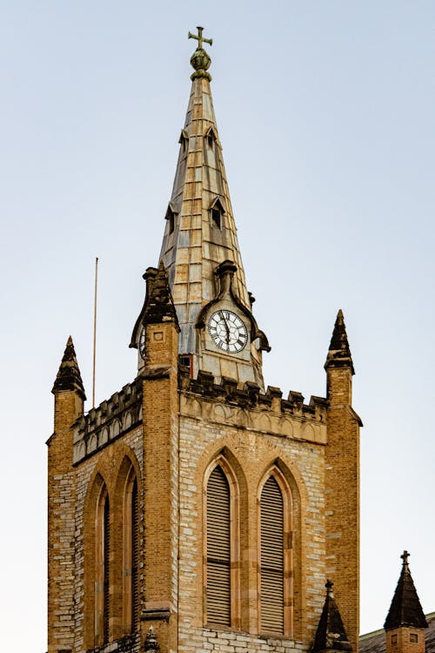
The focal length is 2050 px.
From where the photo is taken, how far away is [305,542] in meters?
63.7

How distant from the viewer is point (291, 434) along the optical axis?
6475 cm

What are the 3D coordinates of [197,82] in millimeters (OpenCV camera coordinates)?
(-725, -8649, 72562)

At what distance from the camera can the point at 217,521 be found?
62.8 meters

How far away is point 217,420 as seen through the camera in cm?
6341

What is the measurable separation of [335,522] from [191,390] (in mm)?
6218

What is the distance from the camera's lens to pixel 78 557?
6494 centimetres

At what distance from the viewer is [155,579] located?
59625 mm

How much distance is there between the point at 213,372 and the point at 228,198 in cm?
770

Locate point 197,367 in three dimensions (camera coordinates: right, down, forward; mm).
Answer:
(-627, 1323, 65562)

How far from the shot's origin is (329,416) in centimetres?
6562

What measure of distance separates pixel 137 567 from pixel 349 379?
9701mm

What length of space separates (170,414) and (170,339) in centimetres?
251

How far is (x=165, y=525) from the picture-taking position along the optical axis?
60188mm

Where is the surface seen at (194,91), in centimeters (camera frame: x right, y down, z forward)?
(-82, -829, 7238)

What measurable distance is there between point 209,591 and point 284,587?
2.78 m

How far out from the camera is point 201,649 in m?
60.4

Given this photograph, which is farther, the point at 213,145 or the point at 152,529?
the point at 213,145

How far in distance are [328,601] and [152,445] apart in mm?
7243
